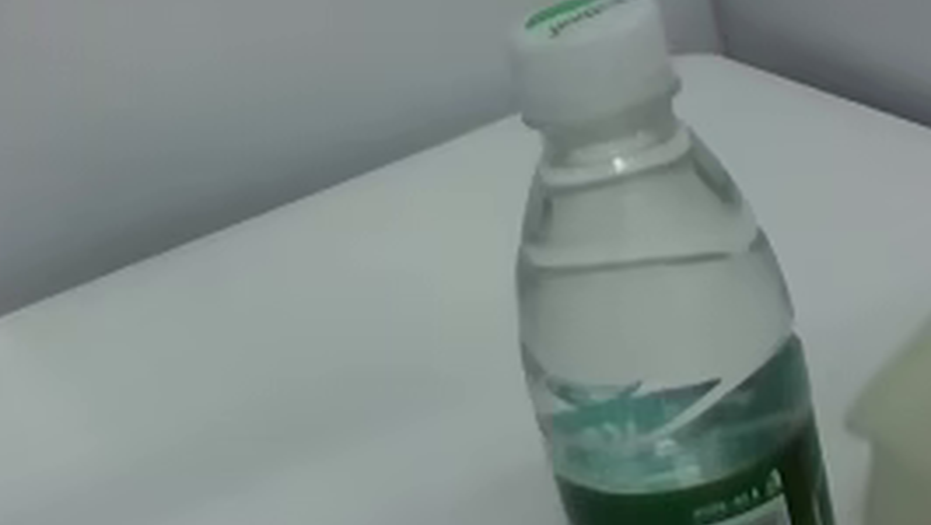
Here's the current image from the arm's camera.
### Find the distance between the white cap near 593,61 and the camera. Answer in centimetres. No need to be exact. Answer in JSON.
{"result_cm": 42}

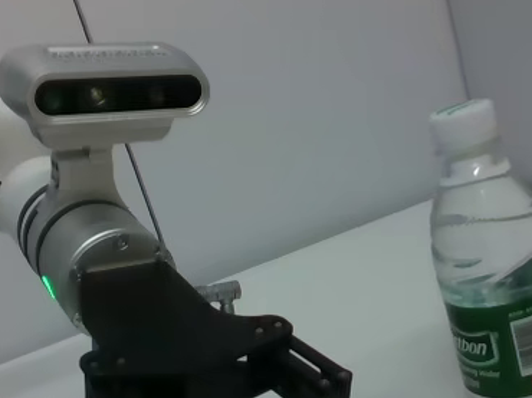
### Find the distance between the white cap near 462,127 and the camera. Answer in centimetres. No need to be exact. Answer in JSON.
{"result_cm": 42}

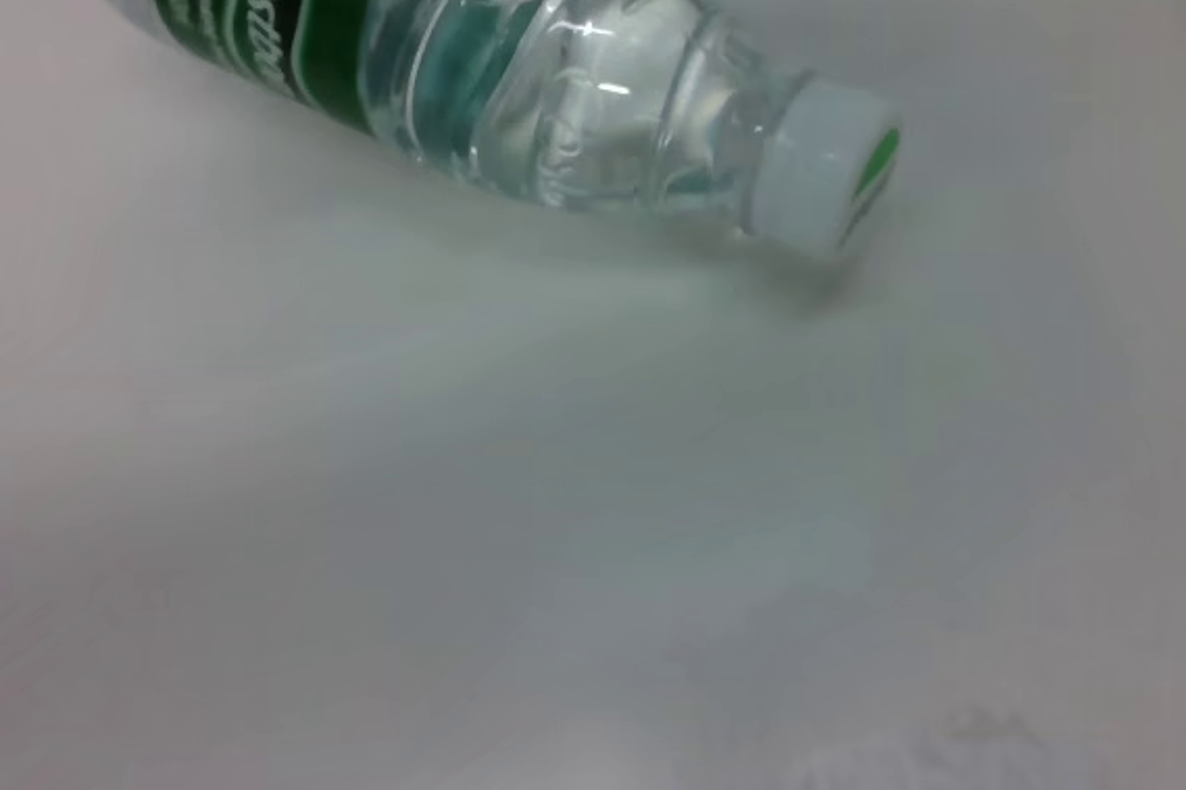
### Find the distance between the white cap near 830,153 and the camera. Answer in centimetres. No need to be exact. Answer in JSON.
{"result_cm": 23}

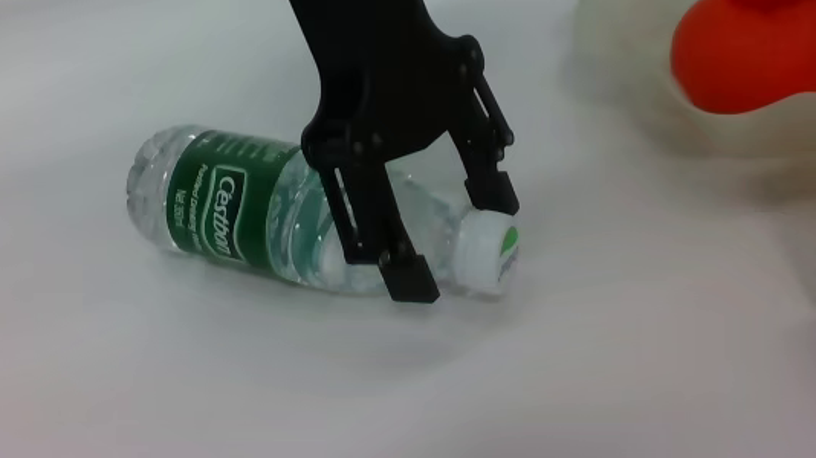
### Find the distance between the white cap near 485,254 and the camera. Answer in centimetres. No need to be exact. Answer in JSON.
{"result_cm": 36}

